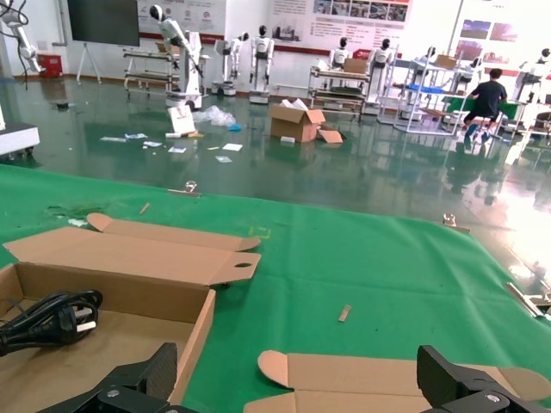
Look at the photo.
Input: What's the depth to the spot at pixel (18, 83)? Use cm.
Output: 539.5
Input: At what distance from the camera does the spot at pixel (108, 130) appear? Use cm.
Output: 383.8
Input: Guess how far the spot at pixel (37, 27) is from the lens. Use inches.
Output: 210.6
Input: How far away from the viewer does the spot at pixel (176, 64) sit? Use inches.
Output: 212.3
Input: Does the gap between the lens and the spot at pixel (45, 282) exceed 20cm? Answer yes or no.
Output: yes
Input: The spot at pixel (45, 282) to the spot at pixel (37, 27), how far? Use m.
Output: 6.796
